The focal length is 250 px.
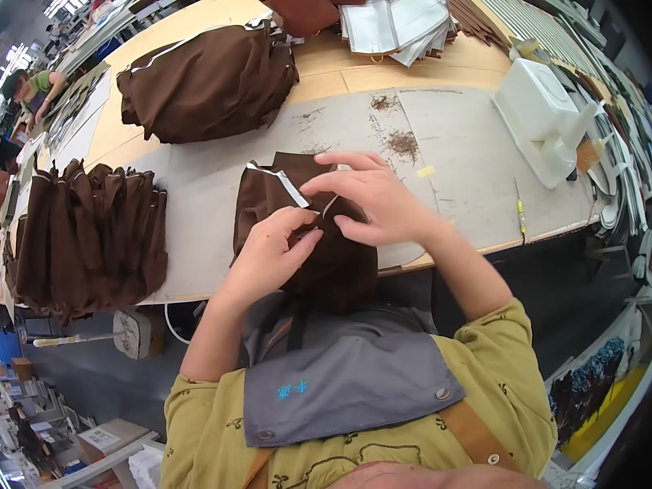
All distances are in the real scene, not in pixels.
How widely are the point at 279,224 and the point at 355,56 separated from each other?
47.7 cm

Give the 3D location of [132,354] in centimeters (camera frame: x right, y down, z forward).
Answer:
(-99.5, 60.0, 93.6)

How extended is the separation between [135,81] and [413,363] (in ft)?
2.164

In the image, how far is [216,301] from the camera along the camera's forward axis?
0.871ft

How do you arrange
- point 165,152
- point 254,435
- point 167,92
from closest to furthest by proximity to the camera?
1. point 254,435
2. point 167,92
3. point 165,152

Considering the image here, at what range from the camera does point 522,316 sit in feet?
0.858

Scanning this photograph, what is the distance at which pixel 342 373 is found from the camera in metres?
0.245

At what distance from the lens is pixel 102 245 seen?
0.878 feet

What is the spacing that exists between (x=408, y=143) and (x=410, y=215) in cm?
24.2

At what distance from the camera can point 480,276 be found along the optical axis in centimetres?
28.5

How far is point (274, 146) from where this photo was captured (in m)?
0.455

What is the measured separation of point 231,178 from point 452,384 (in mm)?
482

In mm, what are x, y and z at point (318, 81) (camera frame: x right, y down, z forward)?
(-6, -361, 476)

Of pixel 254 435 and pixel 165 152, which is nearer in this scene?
pixel 254 435

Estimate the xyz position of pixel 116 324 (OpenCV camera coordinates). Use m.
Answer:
(-1.102, 0.445, 0.949)

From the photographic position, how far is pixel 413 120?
1.450ft

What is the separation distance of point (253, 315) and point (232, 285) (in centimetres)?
29.5

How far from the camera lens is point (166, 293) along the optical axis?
418mm

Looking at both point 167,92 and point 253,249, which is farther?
point 167,92

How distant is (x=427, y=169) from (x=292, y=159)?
9.82 inches

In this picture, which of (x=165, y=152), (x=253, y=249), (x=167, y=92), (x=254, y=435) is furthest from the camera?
(x=165, y=152)

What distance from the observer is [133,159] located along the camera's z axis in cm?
48.1

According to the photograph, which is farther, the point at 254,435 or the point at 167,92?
the point at 167,92
